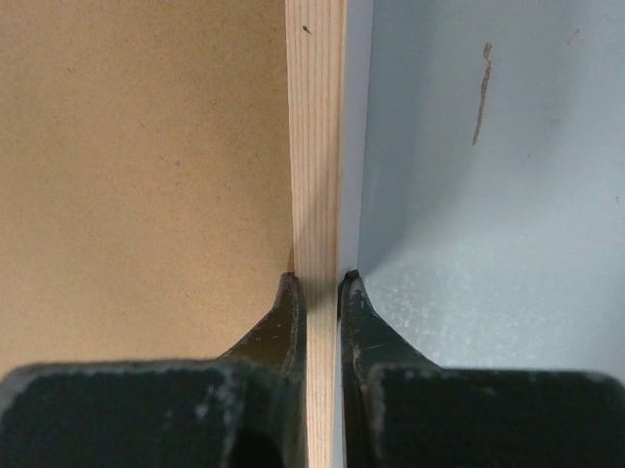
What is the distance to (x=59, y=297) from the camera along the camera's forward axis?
235 mm

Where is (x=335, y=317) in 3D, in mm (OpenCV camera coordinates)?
(6, 20, 102)

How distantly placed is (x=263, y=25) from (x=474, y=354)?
13.1 centimetres

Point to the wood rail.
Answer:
[316,146]

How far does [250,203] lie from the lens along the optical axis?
5.80 inches

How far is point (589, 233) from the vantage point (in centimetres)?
11.5

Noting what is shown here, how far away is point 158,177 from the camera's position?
6.38 inches

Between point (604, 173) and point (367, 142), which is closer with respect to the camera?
point (604, 173)

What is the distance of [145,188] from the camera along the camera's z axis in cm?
16.8

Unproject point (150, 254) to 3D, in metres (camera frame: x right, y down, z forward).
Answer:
(-0.070, 0.009, 0.185)

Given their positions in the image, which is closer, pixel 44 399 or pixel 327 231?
pixel 44 399

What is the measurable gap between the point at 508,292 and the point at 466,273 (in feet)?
0.05

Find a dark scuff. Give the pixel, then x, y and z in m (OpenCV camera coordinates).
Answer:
(482, 93), at (0.045, -0.037, 0.109)

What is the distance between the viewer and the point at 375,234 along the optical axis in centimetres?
14.4

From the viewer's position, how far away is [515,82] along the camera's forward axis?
0.345 feet

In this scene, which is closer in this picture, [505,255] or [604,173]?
[604,173]

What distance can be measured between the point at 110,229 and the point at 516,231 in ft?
0.54

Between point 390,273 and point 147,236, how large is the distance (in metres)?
0.10

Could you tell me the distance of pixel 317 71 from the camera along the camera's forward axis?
0.344 feet
